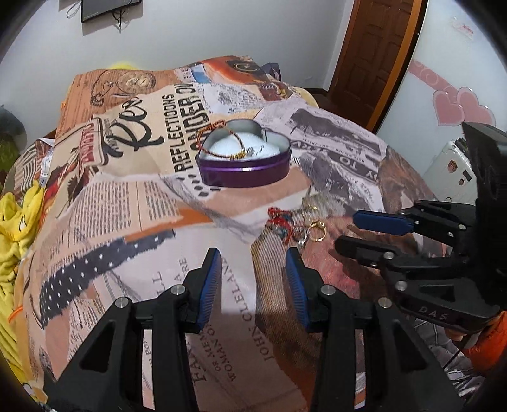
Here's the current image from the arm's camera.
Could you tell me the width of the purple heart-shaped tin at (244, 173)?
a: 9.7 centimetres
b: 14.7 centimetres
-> a
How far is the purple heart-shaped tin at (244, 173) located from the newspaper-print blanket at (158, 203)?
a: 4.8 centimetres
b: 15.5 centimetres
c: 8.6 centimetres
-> c
